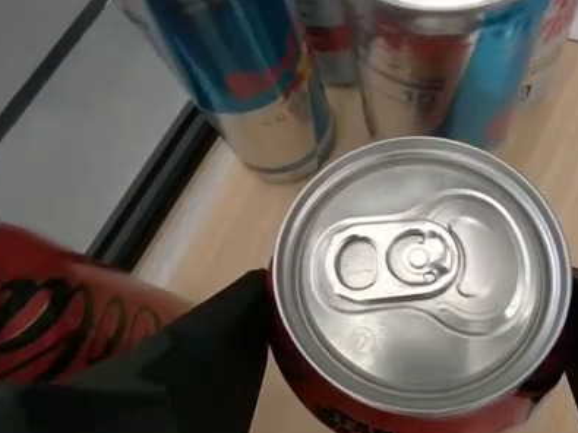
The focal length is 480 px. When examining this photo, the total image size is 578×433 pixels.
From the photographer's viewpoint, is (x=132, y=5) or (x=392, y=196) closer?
(x=392, y=196)

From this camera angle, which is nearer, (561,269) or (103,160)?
(561,269)

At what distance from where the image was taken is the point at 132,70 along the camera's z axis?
4.712ft

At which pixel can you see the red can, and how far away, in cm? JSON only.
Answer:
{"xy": [419, 291], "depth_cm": 8.4}

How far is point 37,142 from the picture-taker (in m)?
1.436

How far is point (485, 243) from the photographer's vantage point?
86 mm

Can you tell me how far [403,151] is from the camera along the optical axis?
9.5cm

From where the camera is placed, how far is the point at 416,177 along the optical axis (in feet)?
0.308

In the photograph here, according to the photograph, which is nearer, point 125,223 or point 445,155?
point 445,155

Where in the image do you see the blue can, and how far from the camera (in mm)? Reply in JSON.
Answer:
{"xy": [243, 49], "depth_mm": 157}

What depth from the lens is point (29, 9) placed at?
1.625 m

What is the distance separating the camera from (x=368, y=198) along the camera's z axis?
9.4 cm

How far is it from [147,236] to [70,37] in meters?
1.532

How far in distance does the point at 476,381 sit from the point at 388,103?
9.6 cm

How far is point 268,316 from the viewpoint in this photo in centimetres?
10.2

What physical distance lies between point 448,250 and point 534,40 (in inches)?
2.88

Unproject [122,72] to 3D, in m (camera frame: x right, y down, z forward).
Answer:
(-0.478, -0.420, 1.447)

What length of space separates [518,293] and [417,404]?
27mm

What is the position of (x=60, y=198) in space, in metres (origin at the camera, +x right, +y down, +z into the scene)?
(-0.600, -0.050, 1.355)
